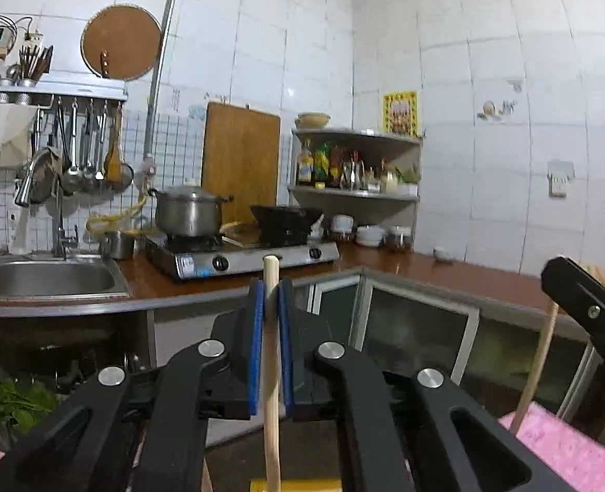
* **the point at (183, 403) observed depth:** 0.06 m
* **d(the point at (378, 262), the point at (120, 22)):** 1.58 m
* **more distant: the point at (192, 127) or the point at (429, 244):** The point at (429, 244)
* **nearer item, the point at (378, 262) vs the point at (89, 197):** The point at (89, 197)
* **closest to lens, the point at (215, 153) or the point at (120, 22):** The point at (120, 22)
